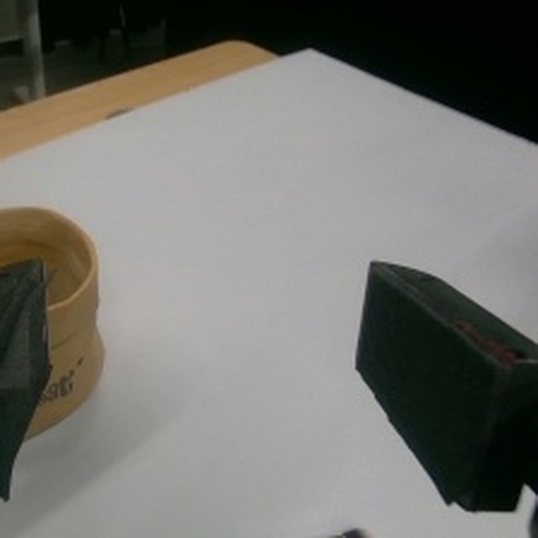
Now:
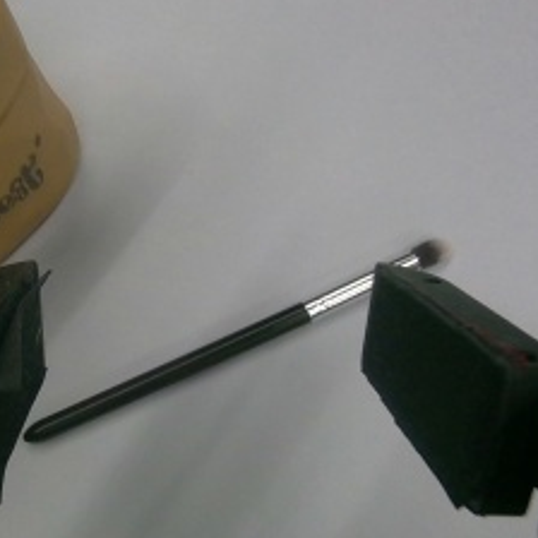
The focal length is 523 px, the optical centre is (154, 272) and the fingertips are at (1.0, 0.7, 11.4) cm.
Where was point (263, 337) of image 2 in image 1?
out of view
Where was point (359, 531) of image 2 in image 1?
out of view
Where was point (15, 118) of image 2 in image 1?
[74, 342]
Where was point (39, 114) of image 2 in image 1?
[88, 344]
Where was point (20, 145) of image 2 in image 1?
[68, 361]
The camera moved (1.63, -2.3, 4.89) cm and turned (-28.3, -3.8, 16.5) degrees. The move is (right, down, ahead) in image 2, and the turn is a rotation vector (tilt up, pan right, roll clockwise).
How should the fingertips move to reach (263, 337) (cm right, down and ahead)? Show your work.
Match in image 1: out of view, so can't triangulate
Depth by eye ~ 17.2 cm
Right of the camera = (x - centre x) * depth / focal length = (263 - 154) * 17.2 / 523 = 3.6 cm
Down from the camera = (y - centre y) * depth / focal length = (337 - 272) * 17.2 / 523 = 2.1 cm
Offset = (right, down, depth) - fingertips = (3.6, 2.1, 17.2) - (1.0, 0.7, 11.4) = (2.6, 1.4, 5.8) cm
Between the fingers? no
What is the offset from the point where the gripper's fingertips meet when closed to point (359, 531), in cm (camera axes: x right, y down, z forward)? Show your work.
Match in image 1: out of view, so can't triangulate
Depth by eye ~ 15.5 cm
Right of the camera = (x - centre x) * depth / focal length = (359 - 154) * 15.5 / 523 = 6.1 cm
Down from the camera = (y - centre y) * depth / focal length = (531 - 272) * 15.5 / 523 = 7.7 cm
Offset = (right, down, depth) - fingertips = (6.1, 7.7, 15.5) - (1.0, 0.7, 11.4) = (5.1, 7.0, 4.1) cm
Between the fingers? no
